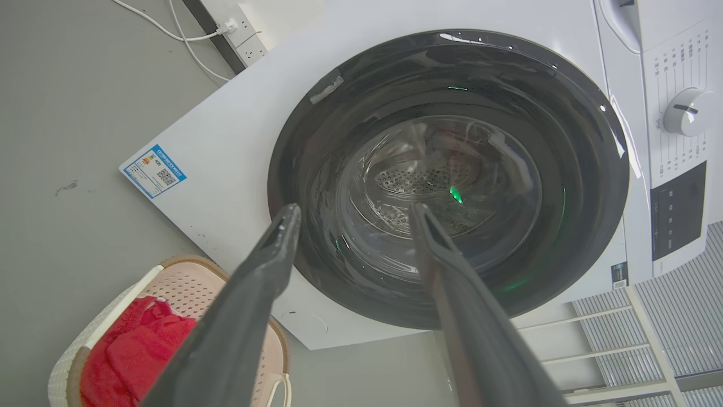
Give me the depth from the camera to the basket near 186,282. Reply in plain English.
465 mm or so.
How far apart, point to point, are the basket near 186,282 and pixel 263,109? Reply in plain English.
About 323 mm.
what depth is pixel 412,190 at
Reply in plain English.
It's 474 mm away.
